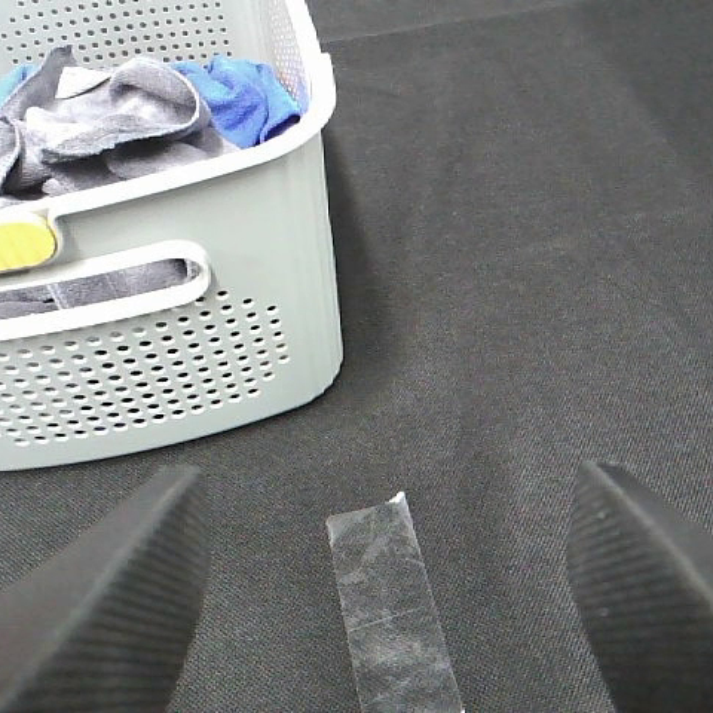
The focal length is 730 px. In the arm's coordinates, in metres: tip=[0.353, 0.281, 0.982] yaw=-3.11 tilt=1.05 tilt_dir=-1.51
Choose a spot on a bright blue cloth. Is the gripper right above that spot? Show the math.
Bright blue cloth: pixel (253, 86)
Going straight down, the gripper lands: below the image
Gap right in the image ≈ -0.096 m
Gap up in the image ≈ 0.398 m
Image right, in the arm's axes = (cos(yaw), sin(yaw)) = (cos(-3.11), sin(-3.11)) = (-1.000, -0.032)
Image up, in the arm's axes = (-sin(yaw), cos(yaw)) = (0.032, -1.000)
Move = gap right × image right + gap up × image up = -0.096 × (-1.000, -0.032) + 0.398 × (0.032, -1.000) = (0.109, -0.395) m
New position = tip + move = (0.353, 0.281) + (0.109, -0.395) = (0.462, -0.114) m
Length of the move = √(0.109² + (-0.395)²) = 0.410 m
Lined up (within 0.02 m)? 0.410 ≥ 0.02, so no
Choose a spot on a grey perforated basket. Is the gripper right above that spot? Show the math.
Grey perforated basket: pixel (196, 370)
Going straight down, the gripper lands: below the image
Gap right in the image ≈ -0.102 m
Gap up in the image ≈ 0.166 m
Image right, in the arm's axes = (cos(yaw), sin(yaw)) = (cos(-3.11), sin(-3.11)) = (-1.000, -0.032)
Image up, in the arm's axes = (-sin(yaw), cos(yaw)) = (0.032, -1.000)
Move = gap right × image right + gap up × image up = -0.102 × (-1.000, -0.032) + 0.166 × (0.032, -1.000) = (0.107, -0.163) m
New position = tip + move = (0.353, 0.281) + (0.107, -0.163) = (0.460, 0.118) m
Length of the move = √(0.107² + (-0.163)²) = 0.195 m
Lined up (within 0.02 m)? 0.195 ≥ 0.02, so no
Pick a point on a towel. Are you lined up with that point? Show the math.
Towel: pixel (107, 115)
Going straight down, the gripper lands: below the image
Gap right in the image ≈ -0.178 m
Gap up in the image ≈ 0.341 m
Image right, in the arm's axes = (cos(yaw), sin(yaw)) = (cos(-3.11), sin(-3.11)) = (-1.000, -0.032)
Image up, in the arm's axes = (-sin(yaw), cos(yaw)) = (0.032, -1.000)
Move = gap right × image right + gap up × image up = -0.178 × (-1.000, -0.032) + 0.341 × (0.032, -1.000) = (0.189, -0.335) m
New position = tip + move = (0.353, 0.281) + (0.189, -0.335) = (0.542, -0.054) m
Length of the move = √(0.189² + (-0.335)²) = 0.385 m
Lined up (within 0.02 m)? 0.385 ≥ 0.02, so no
